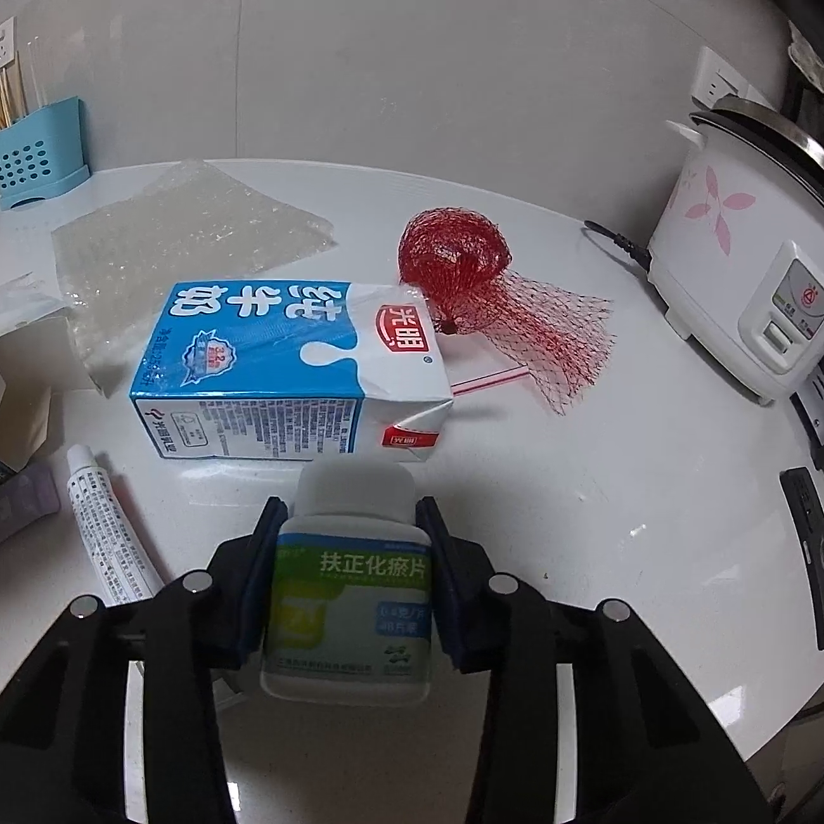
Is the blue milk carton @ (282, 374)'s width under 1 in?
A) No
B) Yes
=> A
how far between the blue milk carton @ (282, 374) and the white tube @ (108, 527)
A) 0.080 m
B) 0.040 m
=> A
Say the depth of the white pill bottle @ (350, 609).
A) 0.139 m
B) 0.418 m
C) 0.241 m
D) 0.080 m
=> D
